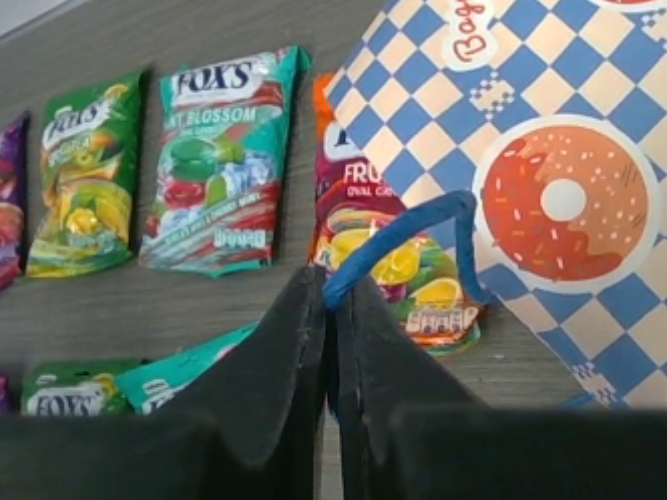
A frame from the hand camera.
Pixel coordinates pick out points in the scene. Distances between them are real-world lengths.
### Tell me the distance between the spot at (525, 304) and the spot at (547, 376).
Roughly 18.2 cm

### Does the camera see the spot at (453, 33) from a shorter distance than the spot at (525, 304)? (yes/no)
No

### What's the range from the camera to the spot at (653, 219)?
Roughly 20.4 cm

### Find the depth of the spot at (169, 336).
Roughly 57.5 cm

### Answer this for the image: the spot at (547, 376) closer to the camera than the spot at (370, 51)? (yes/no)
No

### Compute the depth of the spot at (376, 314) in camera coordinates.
Roughly 11.7 cm

